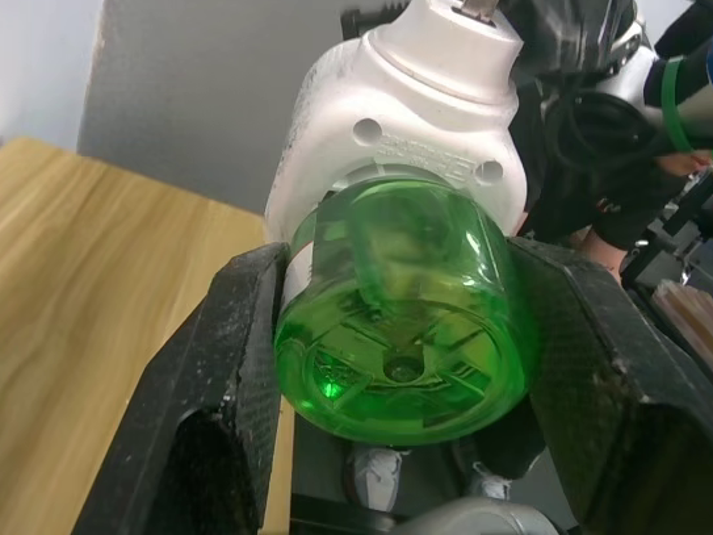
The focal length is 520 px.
measured depth of the mosquito repellent heater at [393, 128] (cm): 9.8
breadth of the green bottle at [402, 325] (cm): 3.7
the green bottle at [402, 325] z-depth (cm): 7.6
